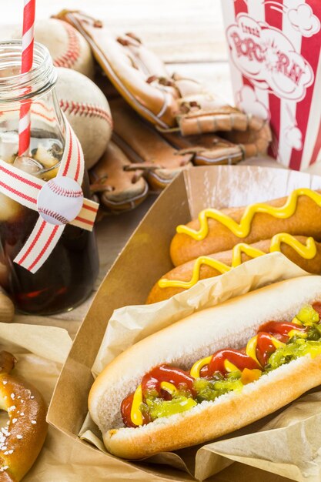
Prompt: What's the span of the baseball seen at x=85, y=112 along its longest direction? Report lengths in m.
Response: 0.075 metres

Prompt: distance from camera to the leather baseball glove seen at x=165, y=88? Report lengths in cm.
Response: 85.1 centimetres

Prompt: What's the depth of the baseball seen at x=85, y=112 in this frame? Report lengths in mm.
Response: 766 millimetres

